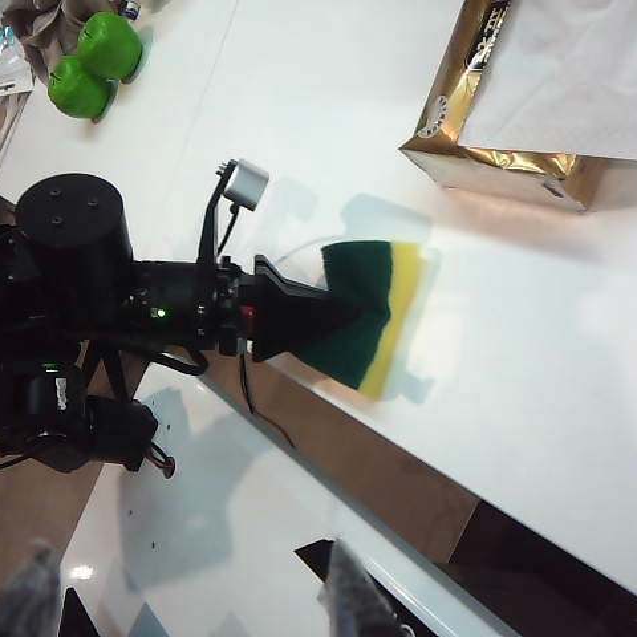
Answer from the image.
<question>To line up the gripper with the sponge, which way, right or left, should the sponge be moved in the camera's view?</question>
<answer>left</answer>
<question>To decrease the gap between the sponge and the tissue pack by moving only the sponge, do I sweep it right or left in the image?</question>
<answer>right</answer>
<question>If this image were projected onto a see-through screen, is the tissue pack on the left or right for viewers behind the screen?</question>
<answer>left</answer>
